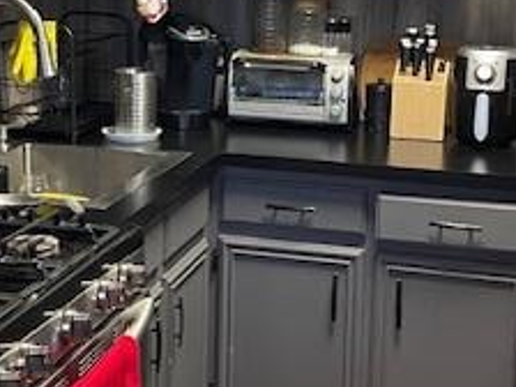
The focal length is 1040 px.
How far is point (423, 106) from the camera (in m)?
3.049
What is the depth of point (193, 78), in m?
3.131
